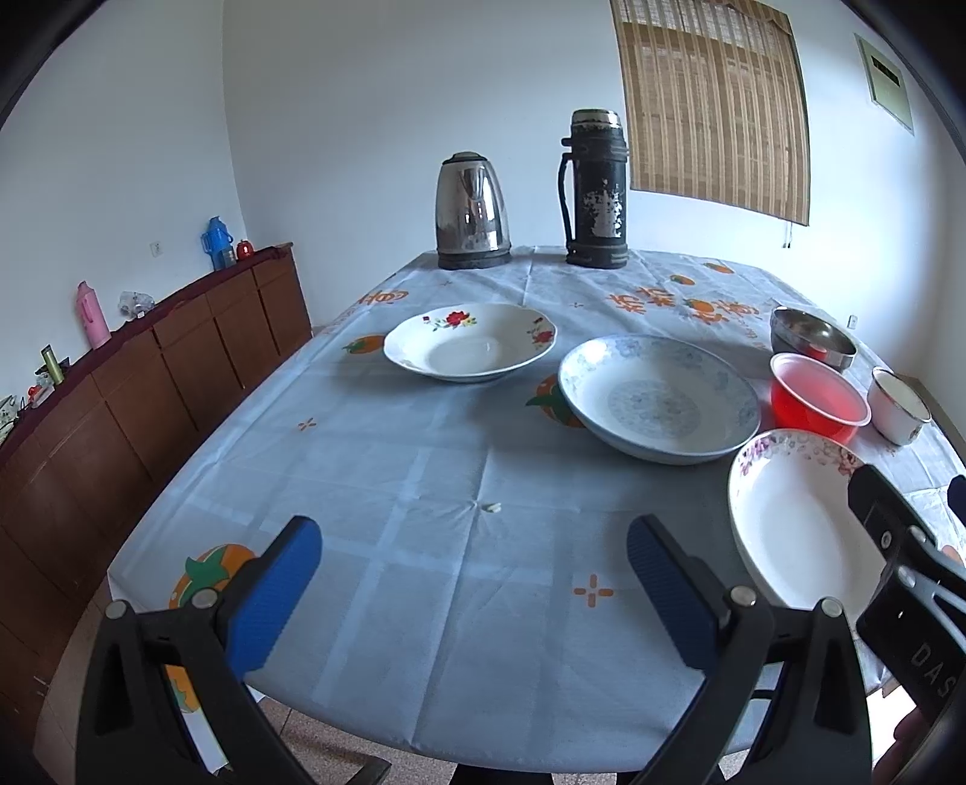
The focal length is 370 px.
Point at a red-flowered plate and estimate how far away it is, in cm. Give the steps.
Position in the image: (468, 342)
Endpoints: (384, 342), (553, 342)
Apparent size = 553 - 384 = 169 px
True size ≈ 17.3 cm
Depth = focal length * true size / apparent size = 370 * 17.3 / 169 = 37.9 cm
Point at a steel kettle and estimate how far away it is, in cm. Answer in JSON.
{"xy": [471, 214], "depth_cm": 66.2}
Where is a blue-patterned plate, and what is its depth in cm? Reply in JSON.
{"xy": [658, 399], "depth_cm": 29.6}
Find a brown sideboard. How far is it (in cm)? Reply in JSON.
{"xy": [196, 342], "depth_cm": 154.1}
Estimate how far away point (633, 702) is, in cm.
12.0
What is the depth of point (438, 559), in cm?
20.2
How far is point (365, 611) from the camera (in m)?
0.175
